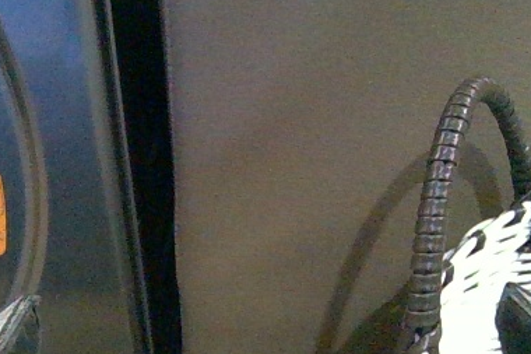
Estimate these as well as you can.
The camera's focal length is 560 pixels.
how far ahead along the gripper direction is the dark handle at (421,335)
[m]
0.074 m.
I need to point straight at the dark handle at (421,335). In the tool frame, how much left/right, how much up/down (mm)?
71 mm right / 85 mm down.
